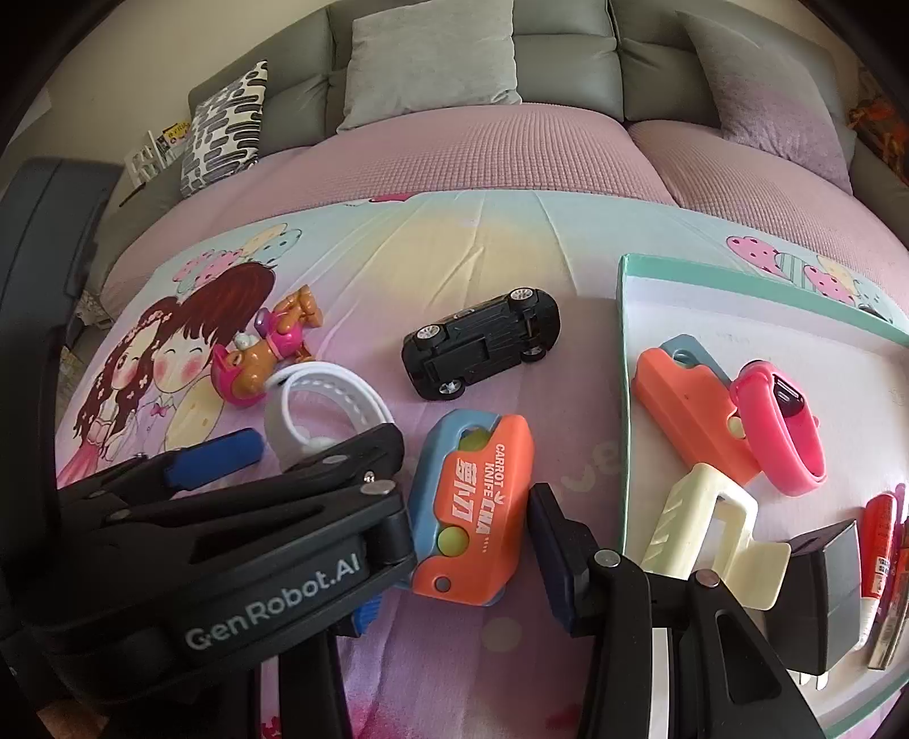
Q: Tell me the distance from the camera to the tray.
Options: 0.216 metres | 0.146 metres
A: 0.146 metres
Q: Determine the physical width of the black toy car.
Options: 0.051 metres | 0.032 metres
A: 0.032 metres
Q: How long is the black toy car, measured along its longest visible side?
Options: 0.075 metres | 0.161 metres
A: 0.075 metres
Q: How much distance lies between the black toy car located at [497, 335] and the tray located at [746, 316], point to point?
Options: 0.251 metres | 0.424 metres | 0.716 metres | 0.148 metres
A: 0.148 metres
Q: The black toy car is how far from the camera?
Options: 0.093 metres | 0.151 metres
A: 0.151 metres
